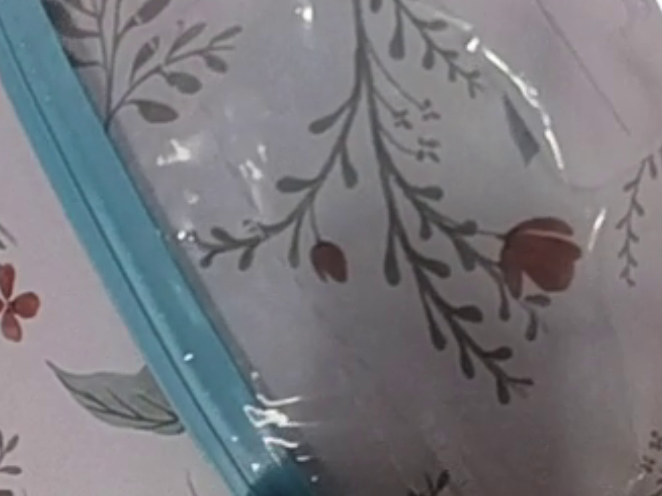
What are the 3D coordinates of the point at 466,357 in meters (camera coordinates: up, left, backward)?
(-0.016, -0.019, -0.098)

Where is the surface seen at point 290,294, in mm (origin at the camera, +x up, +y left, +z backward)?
(-7, 6, -103)

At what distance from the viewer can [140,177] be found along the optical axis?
0.107m

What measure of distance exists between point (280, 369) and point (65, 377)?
0.038 meters

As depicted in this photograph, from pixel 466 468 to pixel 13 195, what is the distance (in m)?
0.086

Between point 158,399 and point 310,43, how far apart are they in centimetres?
6.0

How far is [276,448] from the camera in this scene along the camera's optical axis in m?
0.104

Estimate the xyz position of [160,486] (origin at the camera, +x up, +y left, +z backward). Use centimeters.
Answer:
(-3.9, 2.9, -10.7)

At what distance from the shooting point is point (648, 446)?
9.3cm

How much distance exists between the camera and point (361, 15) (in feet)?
0.328

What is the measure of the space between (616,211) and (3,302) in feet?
0.333

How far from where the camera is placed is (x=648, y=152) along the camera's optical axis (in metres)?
0.092

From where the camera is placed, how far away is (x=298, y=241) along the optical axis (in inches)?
4.02

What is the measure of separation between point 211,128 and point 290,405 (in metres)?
0.043

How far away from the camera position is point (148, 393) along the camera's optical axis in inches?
4.22

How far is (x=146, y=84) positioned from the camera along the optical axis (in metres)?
0.107

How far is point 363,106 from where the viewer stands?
100 mm
